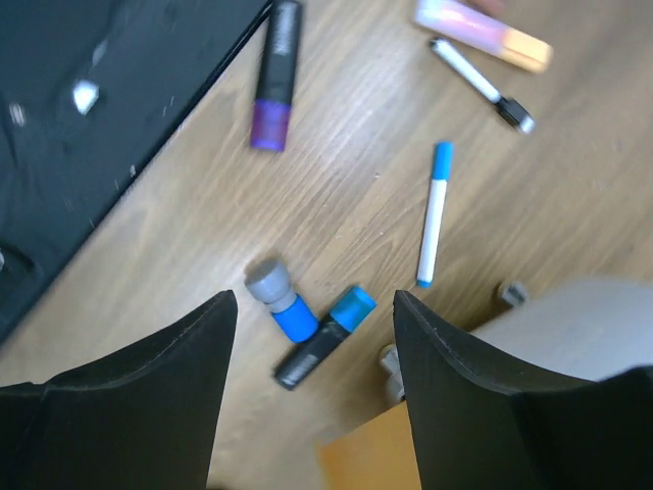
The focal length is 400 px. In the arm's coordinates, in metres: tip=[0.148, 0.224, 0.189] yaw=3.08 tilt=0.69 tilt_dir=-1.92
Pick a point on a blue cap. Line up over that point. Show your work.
Blue cap: pixel (357, 303)
Where the gripper would land: (269, 226)
Error right in the image ~ 0.068 m
Error up in the image ~ -0.064 m
Image right, in the arm's axes = (cos(yaw), sin(yaw)) = (cos(3.08), sin(3.08)) = (-0.998, 0.062)
Image up, in the arm's axes = (-sin(yaw), cos(yaw)) = (-0.062, -0.998)
Move = error right * image right + error up * image up = 0.068 * (-0.998, 0.062) + (-0.064) * (-0.062, -0.998) = (-0.064, 0.068) m
New position = tip + move = (0.148, 0.224) + (-0.064, 0.068) = (0.084, 0.292) m
Length of the move = sqrt((-0.064)**2 + 0.068**2) = 0.093 m
Already lined up (within 0.02 m)? 0.093 >= 0.02, so no
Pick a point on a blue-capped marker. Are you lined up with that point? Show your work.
Blue-capped marker: pixel (443, 148)
Where the gripper would land: (269, 226)
Error right in the image ~ 0.142 m
Error up in the image ~ 0.060 m
Image right, in the arm's axes = (cos(yaw), sin(yaw)) = (cos(3.08), sin(3.08)) = (-0.998, 0.062)
Image up, in the arm's axes = (-sin(yaw), cos(yaw)) = (-0.062, -0.998)
Move = error right * image right + error up * image up = 0.142 * (-0.998, 0.062) + 0.060 * (-0.062, -0.998) = (-0.145, -0.051) m
New position = tip + move = (0.148, 0.224) + (-0.145, -0.051) = (0.003, 0.173) m
Length of the move = sqrt((-0.145)**2 + (-0.051)**2) = 0.154 m
Lined up (within 0.02 m)? 0.154 >= 0.02, so no
